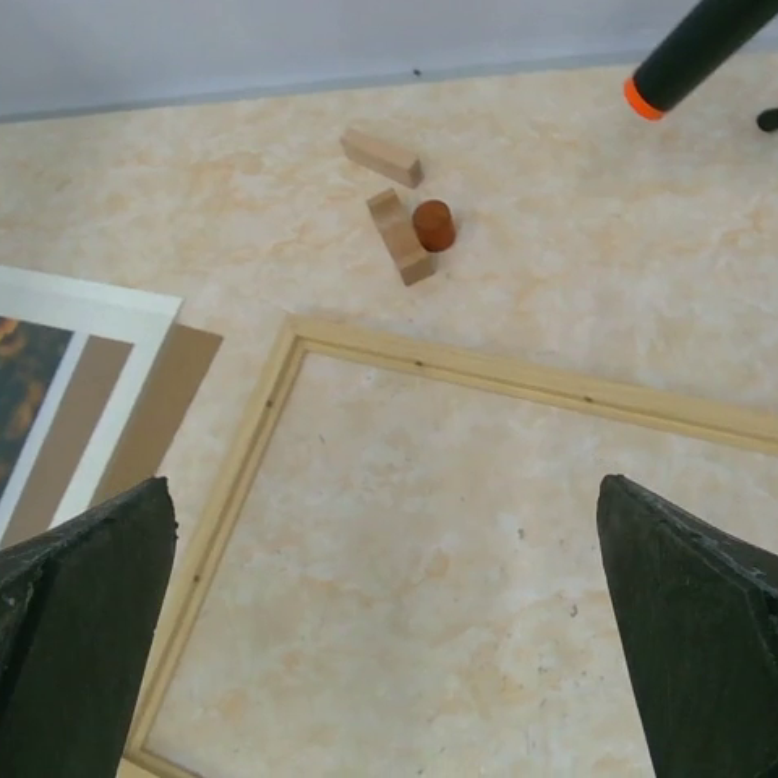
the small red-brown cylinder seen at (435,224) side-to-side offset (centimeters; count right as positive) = 2.8
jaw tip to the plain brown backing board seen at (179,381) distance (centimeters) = 44.5
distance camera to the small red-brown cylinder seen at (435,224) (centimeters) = 52.8
